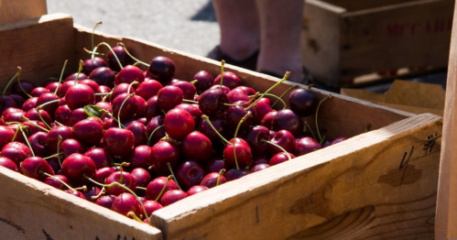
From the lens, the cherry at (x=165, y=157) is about 65.7 cm away.
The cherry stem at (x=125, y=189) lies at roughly 61.6 cm from the camera.
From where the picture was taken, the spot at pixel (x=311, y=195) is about 59.5 cm away.
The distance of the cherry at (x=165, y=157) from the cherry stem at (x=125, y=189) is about 5.1 cm.
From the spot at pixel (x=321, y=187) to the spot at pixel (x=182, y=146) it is 11.8 cm.
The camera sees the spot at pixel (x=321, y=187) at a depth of 59.9 cm.
